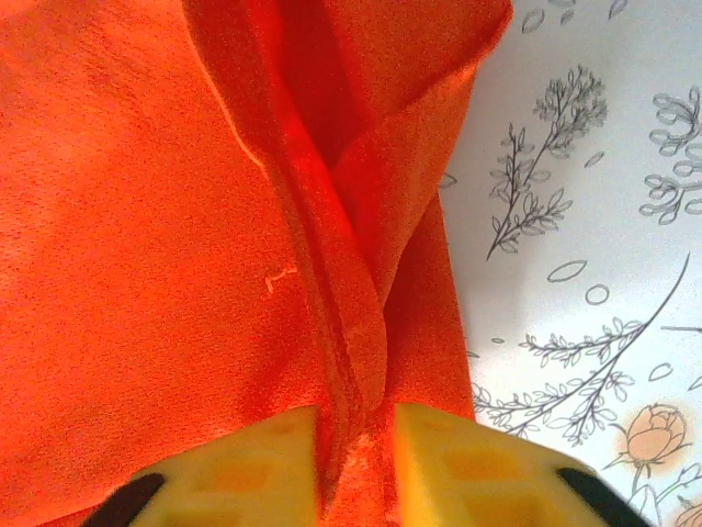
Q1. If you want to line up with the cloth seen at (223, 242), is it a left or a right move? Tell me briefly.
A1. Looks like left.

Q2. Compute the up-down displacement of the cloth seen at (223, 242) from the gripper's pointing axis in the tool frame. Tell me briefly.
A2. 2.8 cm up in the wrist view.

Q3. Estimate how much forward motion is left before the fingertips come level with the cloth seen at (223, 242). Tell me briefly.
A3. Roughly 3.9 cm.

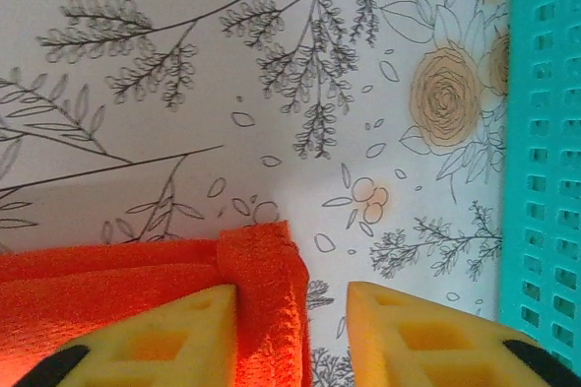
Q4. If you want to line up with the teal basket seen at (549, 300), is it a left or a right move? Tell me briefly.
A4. Looks like right.

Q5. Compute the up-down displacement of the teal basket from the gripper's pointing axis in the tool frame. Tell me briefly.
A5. 3.8 cm down in the wrist view.

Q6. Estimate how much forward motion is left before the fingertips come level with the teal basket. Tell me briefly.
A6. Roughly 3.6 cm.

